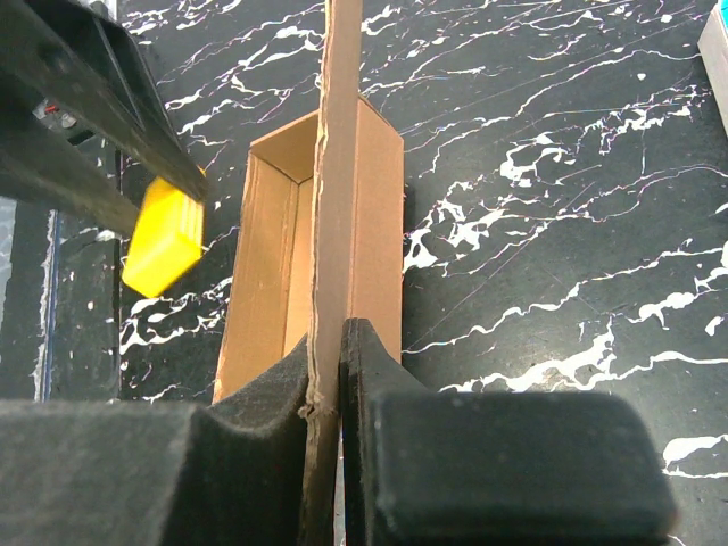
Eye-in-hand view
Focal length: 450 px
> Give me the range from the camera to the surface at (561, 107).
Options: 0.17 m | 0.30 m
0.30 m
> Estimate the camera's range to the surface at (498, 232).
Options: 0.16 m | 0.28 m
0.28 m
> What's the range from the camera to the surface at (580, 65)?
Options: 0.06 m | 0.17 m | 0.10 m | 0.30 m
0.30 m
